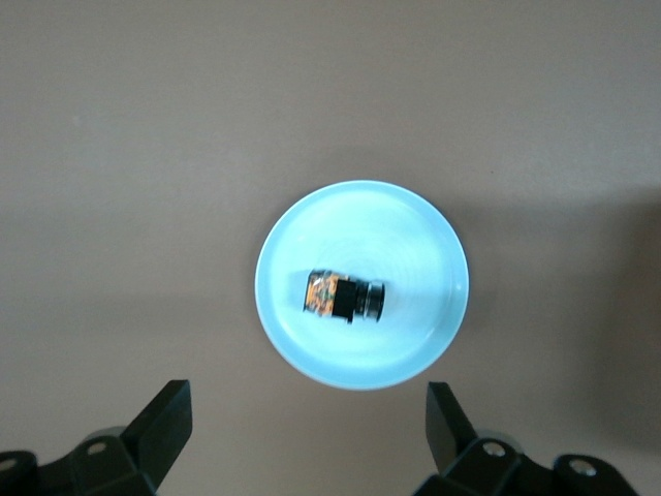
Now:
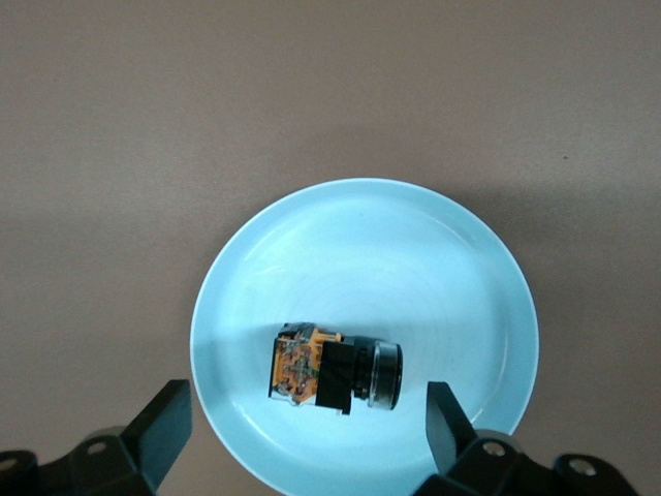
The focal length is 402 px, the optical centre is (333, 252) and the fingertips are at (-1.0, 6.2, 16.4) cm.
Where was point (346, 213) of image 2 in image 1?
[355, 202]
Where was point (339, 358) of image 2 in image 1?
[346, 289]
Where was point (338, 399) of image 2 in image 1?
[345, 313]
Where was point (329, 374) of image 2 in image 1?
[340, 299]
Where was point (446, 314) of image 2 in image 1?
[415, 268]
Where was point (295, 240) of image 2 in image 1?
[322, 218]
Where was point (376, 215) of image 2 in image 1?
[374, 204]
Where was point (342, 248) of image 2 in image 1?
[351, 224]
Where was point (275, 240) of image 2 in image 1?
[309, 217]
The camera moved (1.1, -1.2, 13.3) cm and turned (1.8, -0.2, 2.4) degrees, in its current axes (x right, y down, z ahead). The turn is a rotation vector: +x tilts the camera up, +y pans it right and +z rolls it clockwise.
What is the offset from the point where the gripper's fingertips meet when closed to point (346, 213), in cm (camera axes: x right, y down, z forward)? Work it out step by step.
Same point in image 1: (355, 202)
Lens distortion: small
Without the rotation = (355, 202) rotated by (-1.8, 0.2, -2.4) degrees = (354, 214)
Parallax in x = 354 - 346 = 8 px, too small to triangulate
Depth ≈ 21.4 cm
Right of the camera = (x - centre x) × depth / focal length = (346 - 333) × 21.4 / 402 = 0.7 cm
Down from the camera = (y - centre y) × depth / focal length = (213 - 252) × 21.4 / 402 = -2.1 cm
Offset = (right, down, depth) - fingertips = (0.7, -2.1, 21.4) - (-1.0, 6.2, 16.4) = (1.7, -8.3, 5.0) cm
Between the fingers? no
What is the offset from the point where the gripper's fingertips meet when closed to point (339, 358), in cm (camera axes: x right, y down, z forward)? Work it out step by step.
Same point in image 1: (346, 289)
Lens distortion: small
Without the rotation = (346, 289) rotated by (-1.8, 0.2, -2.4) degrees = (349, 301)
Parallax in y = 301 - 358 = -57 px
Pixels from centre = 301 - 252 = 49 px
Depth = (focal length × move down - pixels from centre × move ahead) / parallax = (402 × (-1.2) - 49 × 13.3) / (-57) = (-482.4 - 651.7) / (-57) = -1134.1 / (-57) = 19.9 cm
Right of the camera = (x - centre x) × depth / focal length = (339 - 333) × 19.9 / 402 = 0.3 cm
Down from the camera = (y - centre y) × depth / focal length = (358 - 252) × 19.9 / 402 = 5.2 cm
Offset = (right, down, depth) - fingertips = (0.3, 5.2, 19.9) - (-1.0, 6.2, 16.4) = (1.3, -1.0, 3.5) cm
Between the fingers? no
